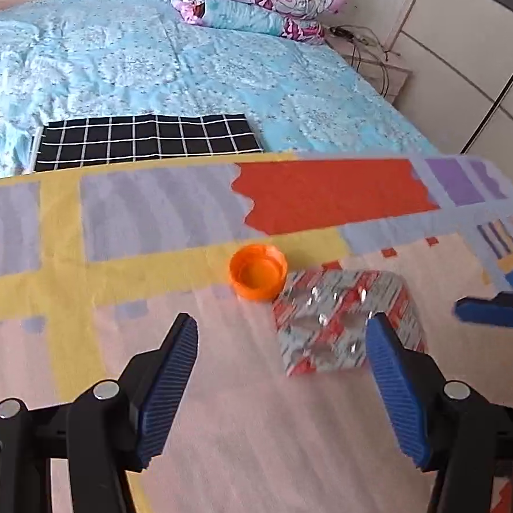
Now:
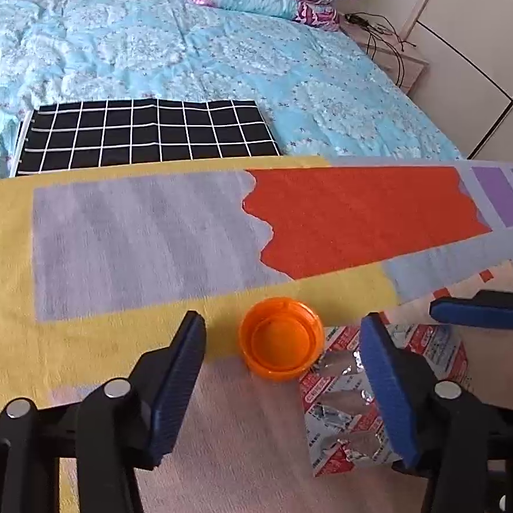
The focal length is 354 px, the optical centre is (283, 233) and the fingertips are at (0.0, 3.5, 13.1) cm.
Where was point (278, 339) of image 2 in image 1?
[256, 270]
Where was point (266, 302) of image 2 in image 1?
[248, 247]
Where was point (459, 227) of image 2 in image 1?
[409, 204]
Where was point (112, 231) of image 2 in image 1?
[138, 203]
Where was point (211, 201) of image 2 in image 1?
[208, 184]
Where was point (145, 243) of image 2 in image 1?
[162, 211]
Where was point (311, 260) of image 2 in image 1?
[282, 223]
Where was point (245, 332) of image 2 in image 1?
[232, 267]
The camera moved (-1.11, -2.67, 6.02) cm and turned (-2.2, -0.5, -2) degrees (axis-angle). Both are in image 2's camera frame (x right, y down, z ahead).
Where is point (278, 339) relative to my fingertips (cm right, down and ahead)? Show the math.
In image 1: (256, 270)
Lens distortion: small
Without the rotation = (256, 270) rotated by (2.2, 0.5, 2) degrees = (258, 255)
Parallax in y = 255 - 339 = -84 px
Pixels from centre = 255 - 233 = 22 px
Depth = (focal length · move down - pixels from centre · move ahead) / parallax = (354 · (-2.67) - 22 · 6.02) / (-84) = (-945.18 - 132.44) / (-84) = -1077.62 / (-84) = 12.8 cm
Right of the camera = (x - centre x) · depth / focal length = (278 - 283) · 12.8 / 354 = -0.2 cm
Down from the camera = (y - centre y) · depth / focal length = (339 - 233) · 12.8 / 354 = 3.8 cm
From the fingertips = (right, down, depth) - fingertips = (-0.2, 3.8, 12.8) - (0.0, 3.5, 13.1) = (-0.2, 0.3, -0.3) cm
If I closed now, would that point be between the fingertips? yes
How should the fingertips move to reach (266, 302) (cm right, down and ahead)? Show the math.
In image 1: (248, 247)
Lens distortion: small
Without the rotation = (248, 247) rotated by (2.2, 0.5, 2) degrees = (251, 232)
Parallax in y = 232 - 302 = -70 px
Pixels from centre = 232 - 233 = -1 px
Depth = (focal length · move down - pixels from centre · move ahead) / parallax = (354 · (-2.67) - (-1) · 6.02) / (-70) = (-945.18 - (-6.02)) / (-70) = -939.16 / (-70) = 13.4 cm
Right of the camera = (x - centre x) · depth / focal length = (266 - 283) · 13.4 / 354 = -0.6 cm
Down from the camera = (y - centre y) · depth / focal length = (302 - 233) · 13.4 / 354 = 2.6 cm
From the fingertips = (right, down, depth) - fingertips = (-0.6, 2.6, 13.4) - (0.0, 3.5, 13.1) = (-0.6, -0.9, 0.3) cm
If I closed now, would that point be between the fingertips? maybe
